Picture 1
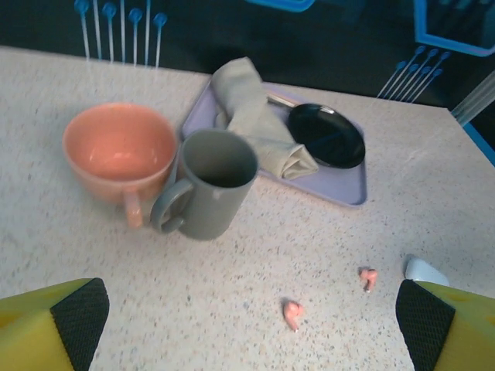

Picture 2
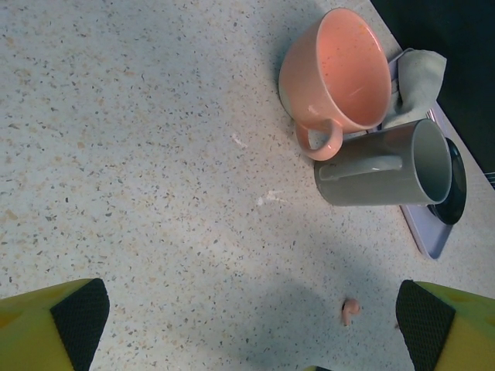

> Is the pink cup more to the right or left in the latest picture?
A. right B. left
A. right
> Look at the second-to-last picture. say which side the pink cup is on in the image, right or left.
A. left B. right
A. left
